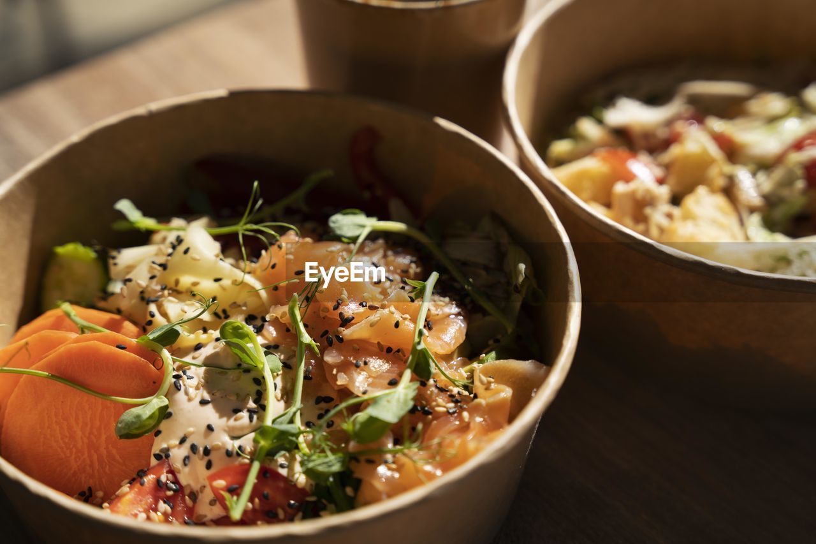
### Find which of the cucumber slice at (72,276) and the microgreen sprout at (284,421) lies farther from the camera.
The cucumber slice is the farther one.

### From this photo, how wide is the green sprout stem at (443,259) (cm)?
Just about 0.3 cm.

### Estimate the true distance between the red tomato wedge at (261,494) and the cucumber slice at (72,276). Give it in cm.
Looks like 10.3 cm.

### Tell me the width of the cucumber slice at (72,276) in the real world. Give it in cm.
Somewhere near 2.2 cm.

### Which has the lower depth value, the green sprout stem at (443,259) or the red tomato wedge at (261,494)?
Pretty sure it's the red tomato wedge.

